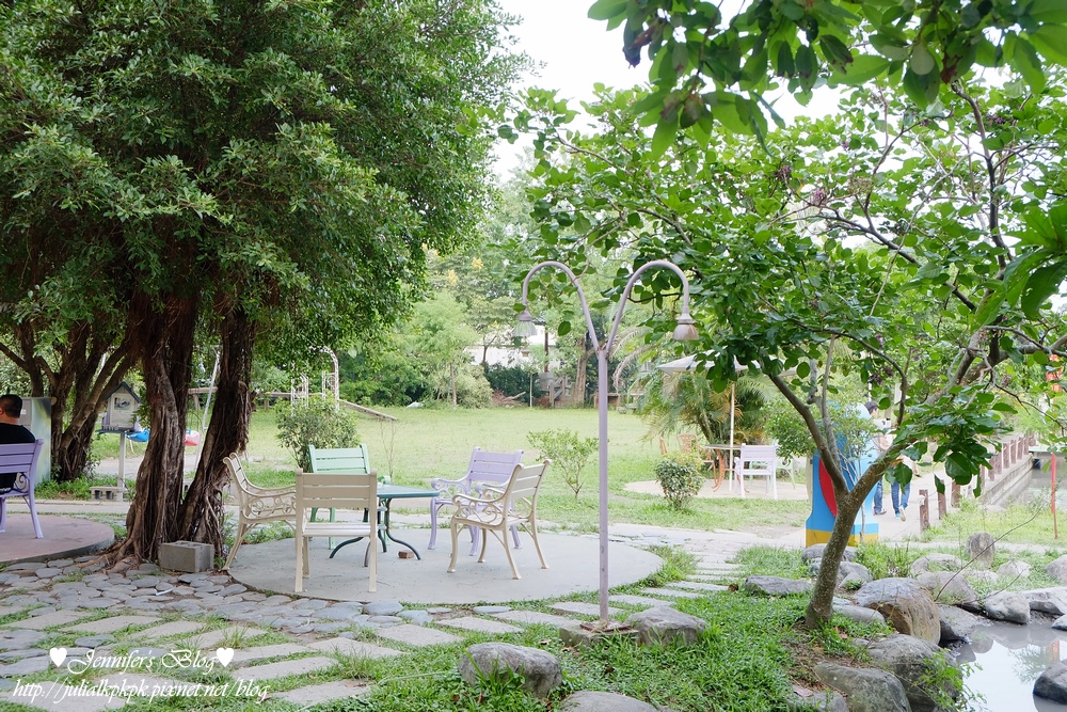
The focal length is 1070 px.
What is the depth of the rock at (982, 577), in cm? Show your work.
Endpoints: (967, 576), (998, 577)
Actual size ≈ 31.1 cm
Size in pixels = √((998 − 967)² + (577 − 576)²) = 31 px
Distance from the camera = focal length × actual size ÷ size in pixels = 1070 × 31.1 ÷ 31 = 1073.5 cm
